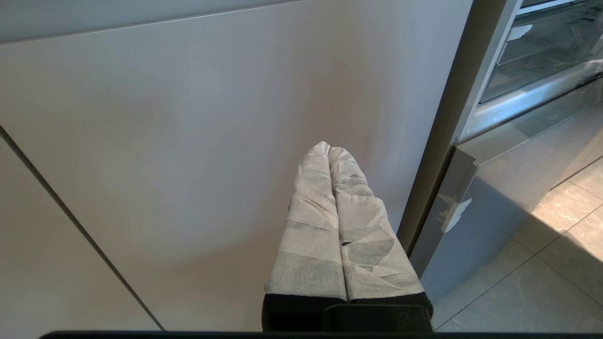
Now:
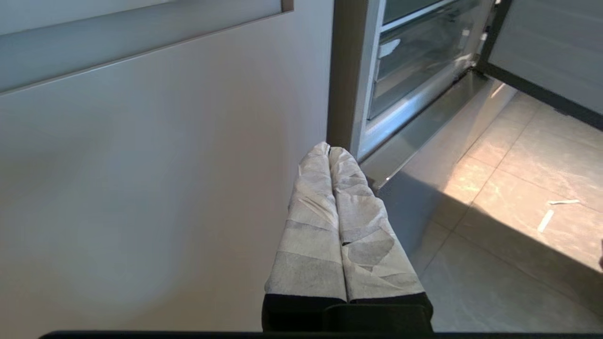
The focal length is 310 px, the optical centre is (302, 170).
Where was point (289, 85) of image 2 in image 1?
[424, 49]
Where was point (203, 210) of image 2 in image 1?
[332, 141]
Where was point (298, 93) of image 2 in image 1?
[429, 58]
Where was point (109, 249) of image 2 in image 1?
[269, 148]
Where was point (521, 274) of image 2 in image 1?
out of view
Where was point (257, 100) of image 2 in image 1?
[398, 56]
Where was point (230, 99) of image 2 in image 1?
[379, 49]
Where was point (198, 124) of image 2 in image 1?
[352, 64]
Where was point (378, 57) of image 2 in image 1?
[507, 40]
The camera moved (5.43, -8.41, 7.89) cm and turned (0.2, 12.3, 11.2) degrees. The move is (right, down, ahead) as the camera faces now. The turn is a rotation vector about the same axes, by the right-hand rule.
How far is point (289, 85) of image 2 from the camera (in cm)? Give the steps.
Same point in image 1: (424, 49)
Lens distortion: small
Without the rotation = (424, 49) rotated by (-0.2, -12.3, -11.2) degrees = (329, 42)
Parallax in y = 42 - 85 = -43 px
Pixels from centre = 42 - 170 = -128 px
Depth = (focal length × move down - pixels from centre × move ahead) / parallax = (310 × (-8.41) - (-128) × 7.89) / (-43) = (-2607.1 - (-1009.92)) / (-43) = -1597.18 / (-43) = 37.1 cm
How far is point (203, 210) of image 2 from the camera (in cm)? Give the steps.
Same point in image 1: (332, 141)
Lens distortion: small
Without the rotation = (332, 141) rotated by (-0.2, -12.3, -11.2) degrees = (259, 143)
Parallax in y = 143 - 210 = -67 px
Pixels from centre = 143 - 170 = -27 px
Depth = (focal length × move down - pixels from centre × move ahead) / parallax = (310 × (-8.41) - (-27) × 7.89) / (-67) = (-2607.1 - (-213.03)) / (-67) = -2394.07 / (-67) = 35.7 cm
